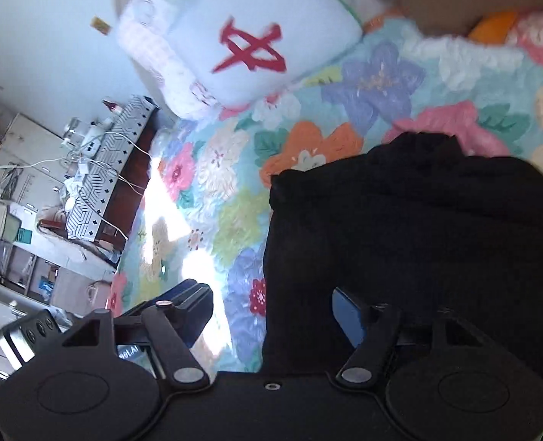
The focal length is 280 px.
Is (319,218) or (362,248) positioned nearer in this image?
(362,248)

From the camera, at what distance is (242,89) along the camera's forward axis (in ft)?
1.59

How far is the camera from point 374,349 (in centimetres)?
6.5

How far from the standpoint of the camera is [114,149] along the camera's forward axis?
3.668 feet

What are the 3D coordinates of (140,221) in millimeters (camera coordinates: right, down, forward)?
(-353, 0, 712)

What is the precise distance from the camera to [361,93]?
32.2 centimetres

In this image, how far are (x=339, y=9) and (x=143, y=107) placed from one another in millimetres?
1143

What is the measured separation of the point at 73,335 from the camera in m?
0.06

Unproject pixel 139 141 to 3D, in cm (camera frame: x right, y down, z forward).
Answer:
(-61.7, -37.4, 119.6)

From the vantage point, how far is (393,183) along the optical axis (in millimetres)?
244

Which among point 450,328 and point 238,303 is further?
point 238,303

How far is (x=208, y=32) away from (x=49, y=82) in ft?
5.06

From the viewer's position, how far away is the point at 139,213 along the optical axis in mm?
739

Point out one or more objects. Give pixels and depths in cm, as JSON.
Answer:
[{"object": "black garment", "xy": [428, 238], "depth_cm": 20.4}, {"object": "cluttered bedside table", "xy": [95, 162], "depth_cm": 105.9}]

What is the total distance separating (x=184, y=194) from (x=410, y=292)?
1.659 feet

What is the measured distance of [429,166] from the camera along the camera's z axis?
22.2cm

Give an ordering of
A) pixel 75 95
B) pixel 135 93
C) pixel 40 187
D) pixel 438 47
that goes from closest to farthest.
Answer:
1. pixel 438 47
2. pixel 135 93
3. pixel 75 95
4. pixel 40 187

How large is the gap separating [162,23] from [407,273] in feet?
2.17
